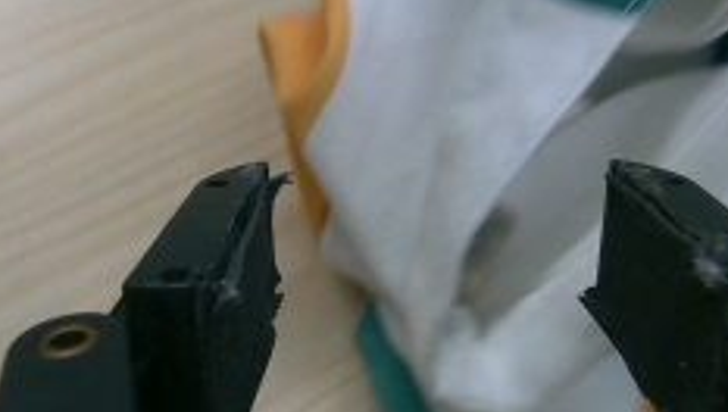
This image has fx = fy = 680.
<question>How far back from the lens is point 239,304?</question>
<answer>The picture puts point 239,304 at a depth of 0.082 meters.</answer>
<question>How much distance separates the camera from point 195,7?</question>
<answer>Along the camera's viewing axis, point 195,7 is 0.244 meters out.</answer>
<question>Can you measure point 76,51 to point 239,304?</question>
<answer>The segment joining point 76,51 and point 239,304 has a length of 0.177 meters.</answer>
